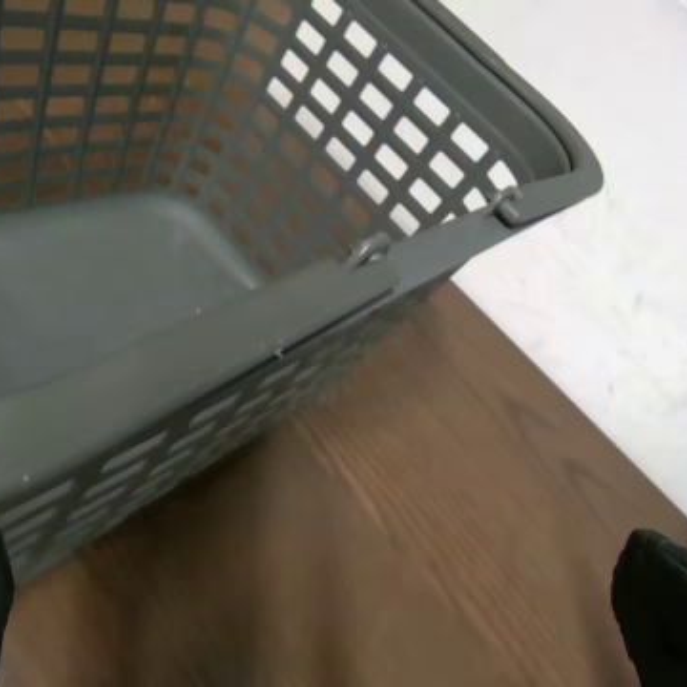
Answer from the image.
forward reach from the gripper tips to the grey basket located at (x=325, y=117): 0.392 metres
